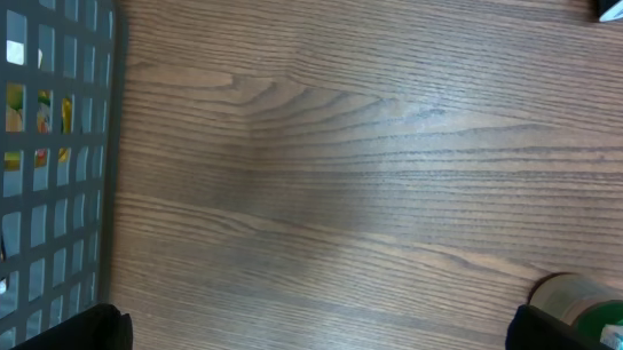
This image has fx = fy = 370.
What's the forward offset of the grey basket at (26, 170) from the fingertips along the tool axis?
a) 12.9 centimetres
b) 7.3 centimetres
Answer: a
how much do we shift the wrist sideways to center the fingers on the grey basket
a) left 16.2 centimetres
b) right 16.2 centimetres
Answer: a
